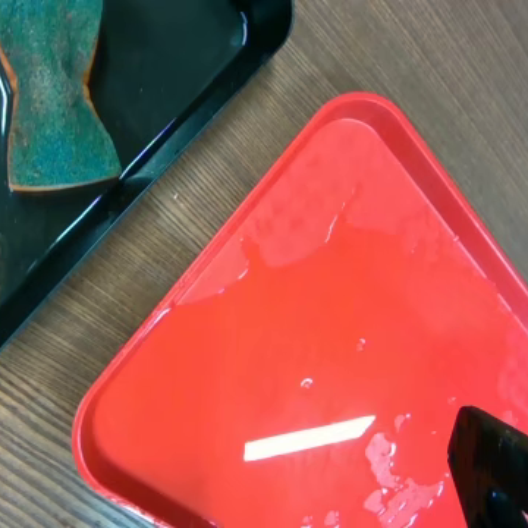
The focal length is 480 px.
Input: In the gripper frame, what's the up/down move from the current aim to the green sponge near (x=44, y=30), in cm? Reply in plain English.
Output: Target offset 7.4 centimetres up.
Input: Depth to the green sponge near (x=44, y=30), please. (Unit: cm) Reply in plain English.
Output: Estimated at 21.0 centimetres.
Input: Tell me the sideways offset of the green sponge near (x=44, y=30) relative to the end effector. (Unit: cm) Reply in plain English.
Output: Roughly 7.5 centimetres to the left for the green sponge near (x=44, y=30).
